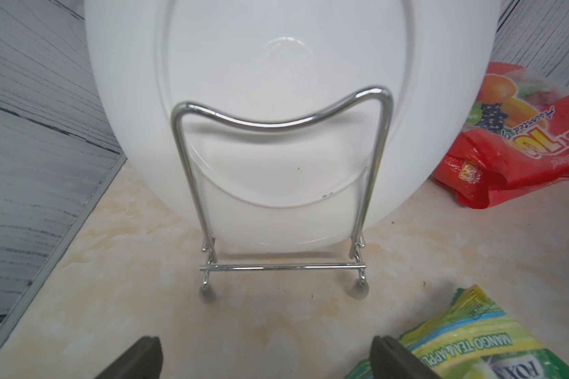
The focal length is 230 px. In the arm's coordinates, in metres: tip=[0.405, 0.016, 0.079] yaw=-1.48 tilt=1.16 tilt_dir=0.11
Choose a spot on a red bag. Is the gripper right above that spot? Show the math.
Red bag: pixel (512, 152)
Going straight down, the gripper lands at: (264, 365)
Error right in the picture ~ 0.196 m
Error up in the picture ~ 0.122 m
Picture right, in the arm's axes = (cos(yaw), sin(yaw)) = (cos(-1.48), sin(-1.48)) = (0.091, -0.996)
Picture up, in the arm's axes = (-sin(yaw), cos(yaw)) = (0.996, 0.091)
Move = error right * picture right + error up * picture up = 0.196 * (0.091, -0.996) + 0.122 * (0.996, 0.091) = (0.139, -0.184) m
Goal = tip + move = (0.405, 0.016) + (0.139, -0.184) = (0.544, -0.168) m
Distance to move = sqrt(0.139**2 + (-0.184)**2) = 0.231 m
Lined up (within 0.02 m)? 0.231 >= 0.02, so no
